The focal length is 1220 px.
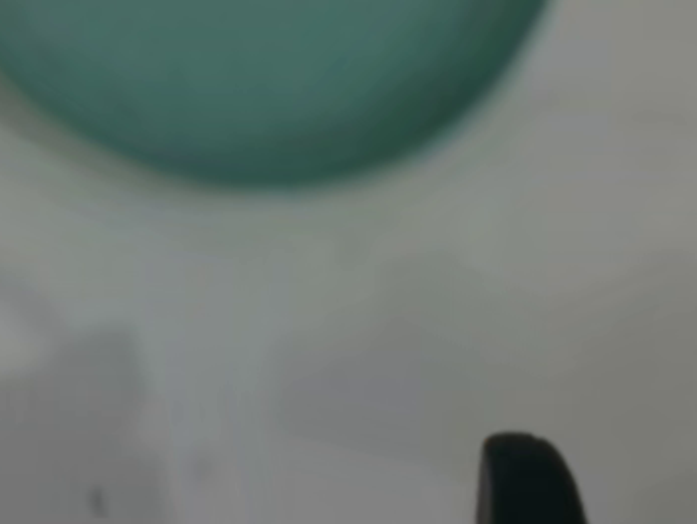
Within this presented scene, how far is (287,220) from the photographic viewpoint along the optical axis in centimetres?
33.2

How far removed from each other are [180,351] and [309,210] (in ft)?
0.174

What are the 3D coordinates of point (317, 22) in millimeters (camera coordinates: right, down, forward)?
(-8, -65, 332)

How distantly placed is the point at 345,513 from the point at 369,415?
0.028 m

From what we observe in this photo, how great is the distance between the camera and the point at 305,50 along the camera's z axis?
1.085ft

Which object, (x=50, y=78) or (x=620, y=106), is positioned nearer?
(x=50, y=78)

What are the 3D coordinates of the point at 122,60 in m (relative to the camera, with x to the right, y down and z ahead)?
(-0.057, -0.051, 0.308)

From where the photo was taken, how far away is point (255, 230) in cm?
32.7

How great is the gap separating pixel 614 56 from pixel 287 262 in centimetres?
12.7

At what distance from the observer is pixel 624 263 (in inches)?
15.04

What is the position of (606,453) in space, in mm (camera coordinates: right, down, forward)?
(79, 59, 380)

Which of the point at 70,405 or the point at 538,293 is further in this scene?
the point at 538,293

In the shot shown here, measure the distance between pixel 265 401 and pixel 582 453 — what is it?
0.106 m

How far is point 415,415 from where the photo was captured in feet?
1.148

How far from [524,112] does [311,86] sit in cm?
7.2

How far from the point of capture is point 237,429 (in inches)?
12.81

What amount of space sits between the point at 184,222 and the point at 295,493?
0.080 metres

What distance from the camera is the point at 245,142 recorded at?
1.057 feet

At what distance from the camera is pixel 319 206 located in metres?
0.336

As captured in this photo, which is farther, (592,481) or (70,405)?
(592,481)

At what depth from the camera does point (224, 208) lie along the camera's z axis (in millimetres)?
324
